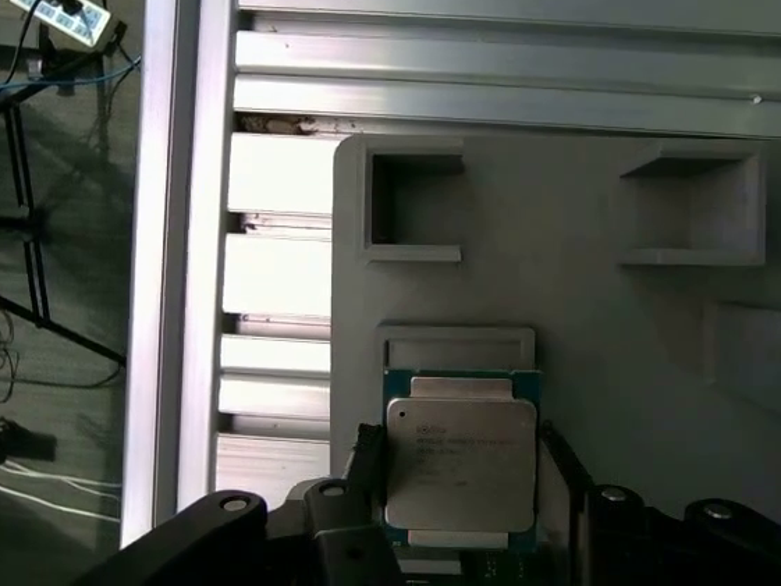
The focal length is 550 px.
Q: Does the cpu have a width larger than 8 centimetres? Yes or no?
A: no
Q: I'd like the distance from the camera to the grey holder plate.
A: 20.7 centimetres
